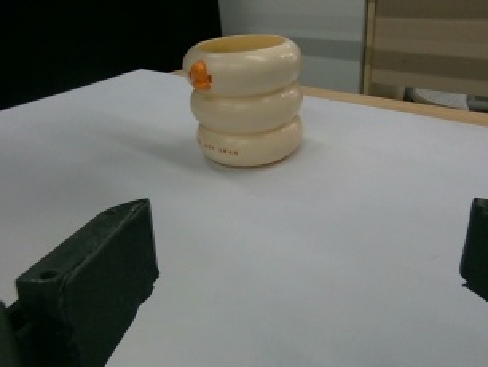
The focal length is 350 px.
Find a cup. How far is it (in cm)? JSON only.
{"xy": [243, 67], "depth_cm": 26.4}
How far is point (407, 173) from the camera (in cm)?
29.4
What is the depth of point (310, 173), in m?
0.30
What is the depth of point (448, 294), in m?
0.19
